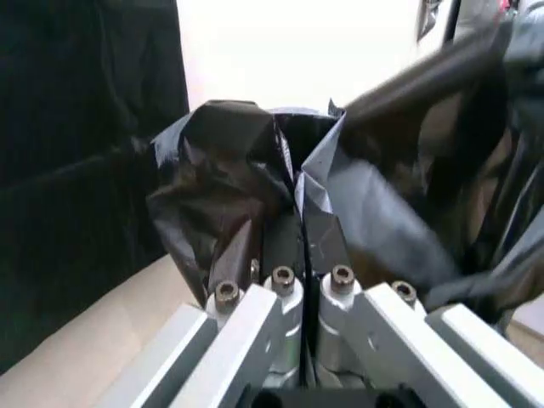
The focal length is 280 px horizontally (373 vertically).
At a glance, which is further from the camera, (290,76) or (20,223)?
(290,76)

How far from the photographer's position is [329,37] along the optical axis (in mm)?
617

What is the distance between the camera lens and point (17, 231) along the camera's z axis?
0.203 meters

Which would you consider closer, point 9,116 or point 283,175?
point 283,175

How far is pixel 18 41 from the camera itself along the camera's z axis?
19.6 centimetres

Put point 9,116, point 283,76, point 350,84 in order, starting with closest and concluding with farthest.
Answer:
1. point 9,116
2. point 283,76
3. point 350,84

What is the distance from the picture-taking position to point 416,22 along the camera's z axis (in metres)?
1.047

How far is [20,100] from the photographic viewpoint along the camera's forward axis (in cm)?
19.5

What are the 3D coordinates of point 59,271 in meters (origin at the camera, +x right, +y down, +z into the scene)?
(-0.186, 0.043, 0.238)

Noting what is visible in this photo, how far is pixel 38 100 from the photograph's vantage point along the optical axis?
204 millimetres

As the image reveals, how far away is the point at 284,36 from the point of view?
1.613 feet

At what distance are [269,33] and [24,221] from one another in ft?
1.261

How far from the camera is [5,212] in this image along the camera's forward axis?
19.4 centimetres

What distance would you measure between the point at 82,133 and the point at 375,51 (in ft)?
2.679

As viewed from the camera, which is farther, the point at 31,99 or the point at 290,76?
the point at 290,76

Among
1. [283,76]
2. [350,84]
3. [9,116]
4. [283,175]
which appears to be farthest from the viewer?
[350,84]

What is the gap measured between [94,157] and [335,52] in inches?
22.28

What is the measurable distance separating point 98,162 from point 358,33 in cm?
69.0

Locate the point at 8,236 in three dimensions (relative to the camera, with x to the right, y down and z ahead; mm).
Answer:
(-194, 17, 199)

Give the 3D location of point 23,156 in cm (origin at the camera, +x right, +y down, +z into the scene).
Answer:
(-18.1, -2.7, 19.7)

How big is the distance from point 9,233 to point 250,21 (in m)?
0.354

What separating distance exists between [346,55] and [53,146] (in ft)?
2.149

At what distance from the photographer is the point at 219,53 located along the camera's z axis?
1.268ft
